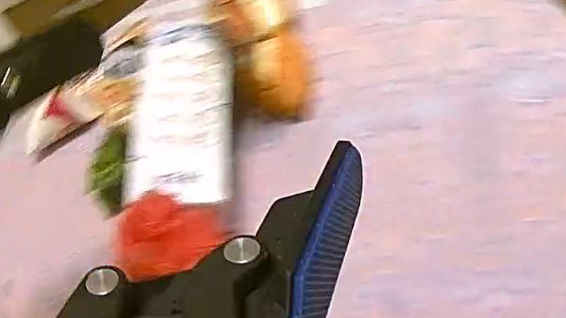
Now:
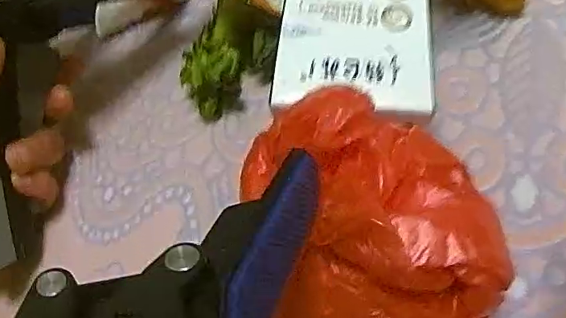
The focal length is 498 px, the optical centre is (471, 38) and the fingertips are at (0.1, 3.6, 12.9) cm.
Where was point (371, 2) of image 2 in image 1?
[190, 129]
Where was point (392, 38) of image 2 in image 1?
[202, 153]
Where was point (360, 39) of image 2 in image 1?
[181, 157]
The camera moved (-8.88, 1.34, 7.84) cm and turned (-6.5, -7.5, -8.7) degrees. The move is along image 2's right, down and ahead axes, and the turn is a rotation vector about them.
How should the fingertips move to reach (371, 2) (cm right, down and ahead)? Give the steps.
Match in image 1: (190, 129)
Lens distortion: too large to triangulate
Depth ≈ 17.9 cm
Right of the camera = (x - centre x) × depth / focal length = (371 - 471) × 17.9 / 498 = -3.6 cm
Down from the camera = (y - centre y) × depth / focal length = (2 - 38) × 17.9 / 498 = -1.3 cm
Offset = (right, down, depth) - fingertips = (-3.6, -1.3, 17.9) - (0.1, 3.6, 12.9) = (-3.7, -4.9, 5.0) cm
Between the fingers? no
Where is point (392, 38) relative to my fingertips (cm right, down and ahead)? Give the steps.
Match in image 1: (202, 153)
Lens distortion: too large to triangulate
Depth ≈ 17.2 cm
Right of the camera = (x - centre x) × depth / focal length = (392 - 471) × 17.2 / 498 = -2.7 cm
Down from the camera = (y - centre y) × depth / focal length = (38 - 38) × 17.2 / 498 = 0.0 cm
Offset = (right, down, depth) - fingertips = (-2.7, 0.0, 17.2) - (0.1, 3.6, 12.9) = (-2.8, -3.6, 4.3) cm
Between the fingers? no
